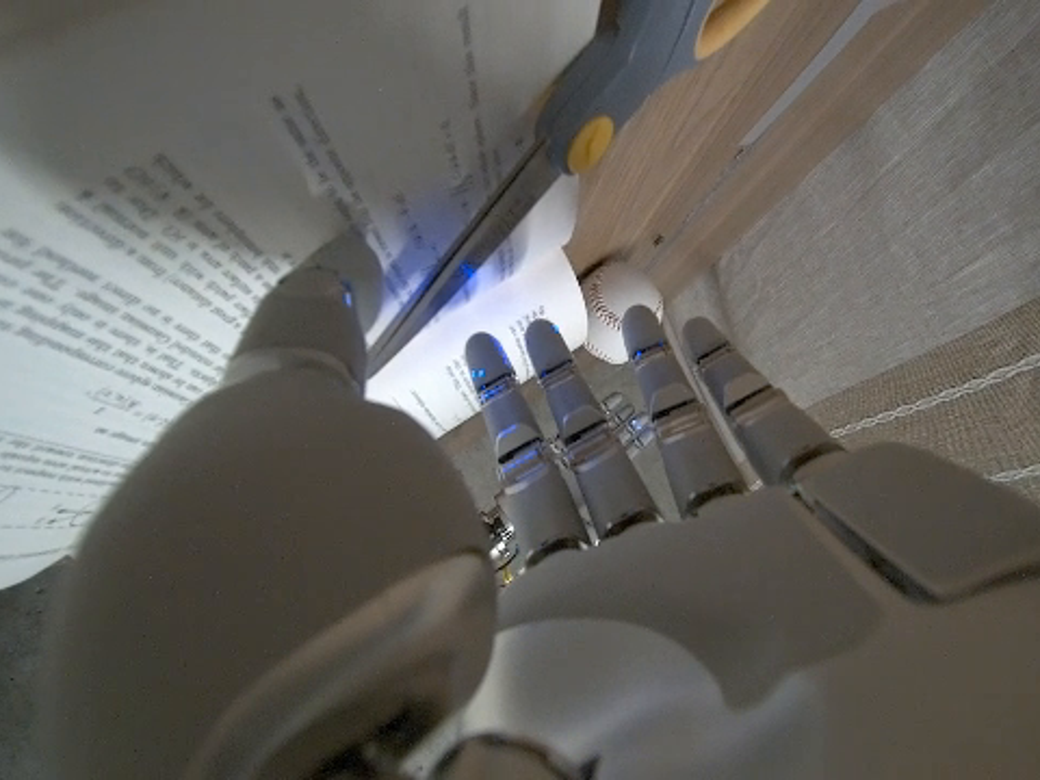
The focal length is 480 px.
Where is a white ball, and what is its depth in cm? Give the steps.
Location: (616, 289)
Endpoints: (583, 346), (644, 273)
Apparent size = √((644 − 583)² + (346 − 273)²) = 95 px
Actual size ≈ 7.1 cm
Depth = focal length × actual size / apparent size = 480 × 7.1 / 95 = 35.9 cm
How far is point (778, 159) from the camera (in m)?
0.435
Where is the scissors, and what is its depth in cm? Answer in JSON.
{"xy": [659, 33], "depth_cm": 12.3}
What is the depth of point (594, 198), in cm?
25.8
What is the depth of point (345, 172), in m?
0.114
